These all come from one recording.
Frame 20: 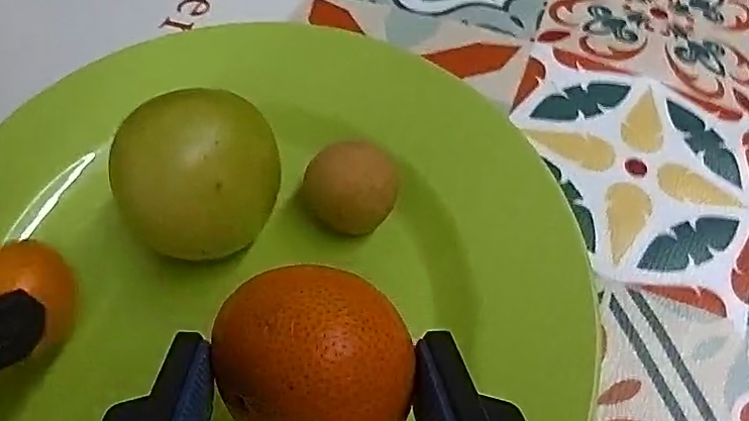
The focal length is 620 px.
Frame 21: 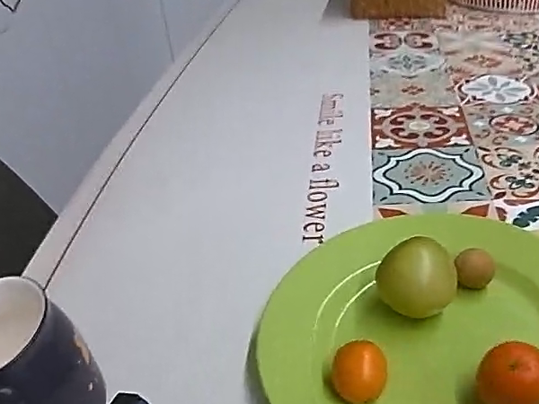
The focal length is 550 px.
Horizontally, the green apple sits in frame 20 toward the left.
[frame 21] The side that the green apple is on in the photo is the right.
